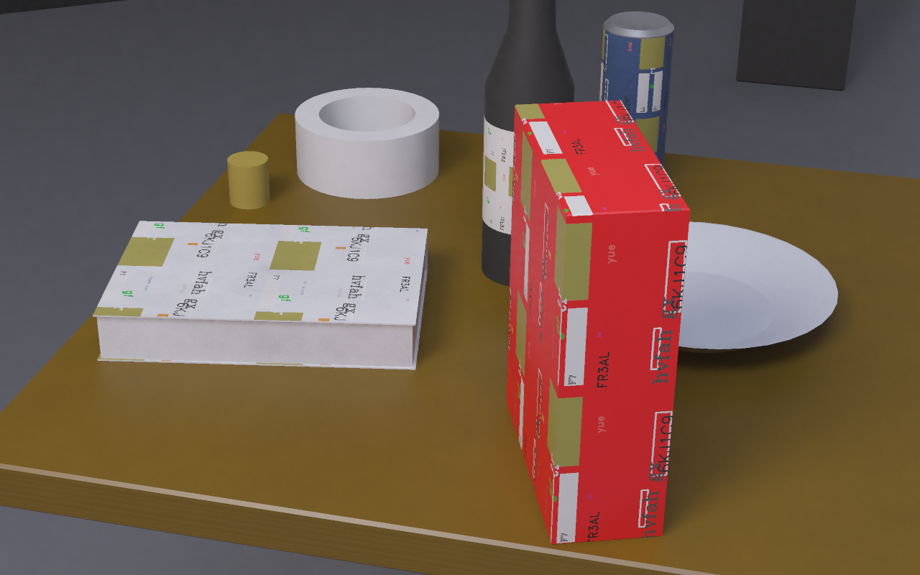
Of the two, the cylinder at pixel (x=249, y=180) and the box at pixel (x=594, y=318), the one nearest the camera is the box.
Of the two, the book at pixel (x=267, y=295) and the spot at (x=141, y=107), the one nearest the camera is the book at pixel (x=267, y=295).
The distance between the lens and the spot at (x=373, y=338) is 101cm.
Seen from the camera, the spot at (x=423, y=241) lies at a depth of 110cm.
